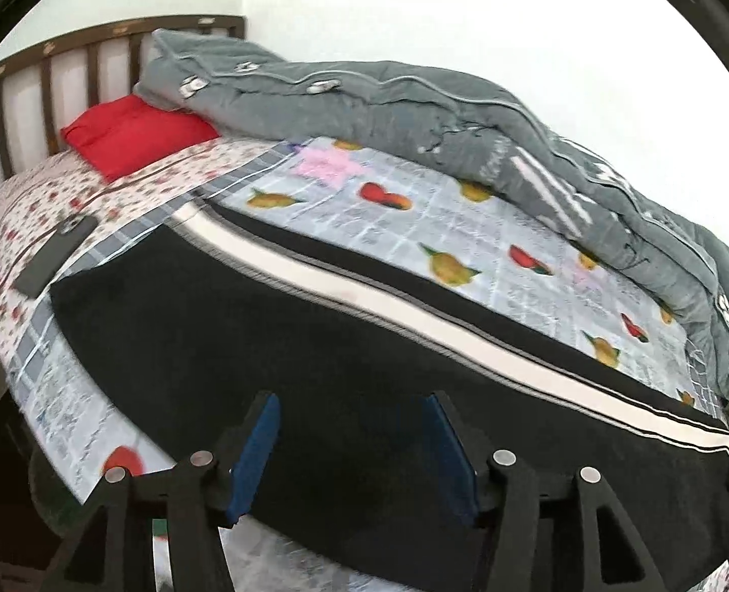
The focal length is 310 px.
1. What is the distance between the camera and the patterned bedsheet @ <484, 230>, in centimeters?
Roughly 45.2 cm.
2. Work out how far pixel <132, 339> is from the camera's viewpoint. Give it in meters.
Roughly 0.194 m.
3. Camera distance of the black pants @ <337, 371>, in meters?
Roughly 0.211 m.
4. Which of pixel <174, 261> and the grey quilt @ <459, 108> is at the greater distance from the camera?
The grey quilt @ <459, 108>.
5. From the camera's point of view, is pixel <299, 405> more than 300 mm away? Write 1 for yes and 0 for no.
0
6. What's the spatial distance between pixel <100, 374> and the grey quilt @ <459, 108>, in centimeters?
Roughly 65.9 cm.
